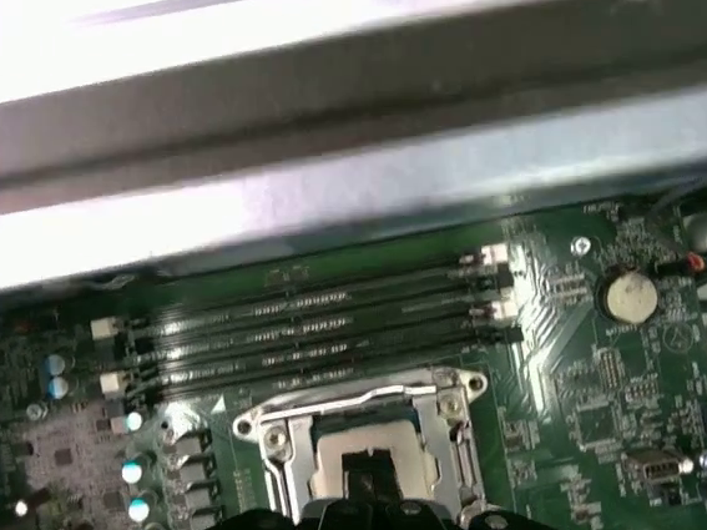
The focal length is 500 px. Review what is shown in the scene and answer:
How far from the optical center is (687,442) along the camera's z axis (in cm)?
20.0

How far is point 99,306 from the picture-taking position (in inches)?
7.66

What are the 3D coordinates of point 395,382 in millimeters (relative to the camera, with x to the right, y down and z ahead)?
(17, 46, 194)

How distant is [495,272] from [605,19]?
0.140m

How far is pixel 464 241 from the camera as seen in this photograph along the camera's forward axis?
19.8cm

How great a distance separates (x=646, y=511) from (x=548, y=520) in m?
0.040

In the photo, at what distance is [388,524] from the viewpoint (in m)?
0.107

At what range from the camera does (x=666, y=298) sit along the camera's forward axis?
20.2 centimetres

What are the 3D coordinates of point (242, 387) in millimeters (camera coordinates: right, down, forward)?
(-44, 49, 195)

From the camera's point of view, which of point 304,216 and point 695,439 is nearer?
point 304,216

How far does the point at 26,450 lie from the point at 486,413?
186mm

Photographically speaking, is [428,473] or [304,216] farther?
[428,473]

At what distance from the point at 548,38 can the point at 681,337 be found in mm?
197

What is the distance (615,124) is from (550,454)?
0.593ft

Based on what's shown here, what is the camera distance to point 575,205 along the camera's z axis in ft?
0.663

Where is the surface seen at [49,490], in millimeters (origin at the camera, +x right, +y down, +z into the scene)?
(-123, 91, 191)

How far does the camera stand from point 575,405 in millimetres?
199

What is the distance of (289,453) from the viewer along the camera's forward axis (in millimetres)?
191

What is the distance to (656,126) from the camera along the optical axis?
0.051 metres

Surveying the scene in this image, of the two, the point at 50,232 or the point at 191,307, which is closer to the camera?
the point at 50,232

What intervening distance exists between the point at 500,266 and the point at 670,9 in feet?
0.452
